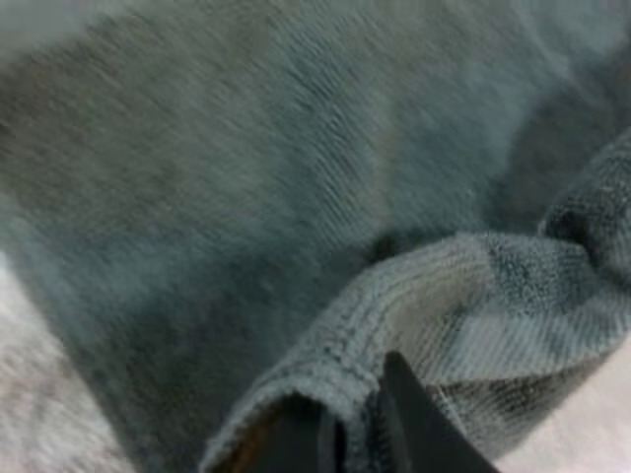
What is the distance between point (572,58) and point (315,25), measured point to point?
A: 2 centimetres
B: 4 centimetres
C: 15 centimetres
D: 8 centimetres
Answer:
D: 8 centimetres
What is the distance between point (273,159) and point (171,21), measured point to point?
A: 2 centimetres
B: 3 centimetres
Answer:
B: 3 centimetres
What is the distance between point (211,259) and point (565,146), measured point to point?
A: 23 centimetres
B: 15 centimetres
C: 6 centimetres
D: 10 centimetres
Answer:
D: 10 centimetres
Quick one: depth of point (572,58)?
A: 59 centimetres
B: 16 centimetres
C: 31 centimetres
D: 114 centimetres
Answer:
B: 16 centimetres
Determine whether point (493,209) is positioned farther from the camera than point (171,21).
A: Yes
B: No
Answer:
A: Yes
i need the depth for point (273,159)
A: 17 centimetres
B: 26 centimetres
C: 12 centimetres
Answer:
C: 12 centimetres
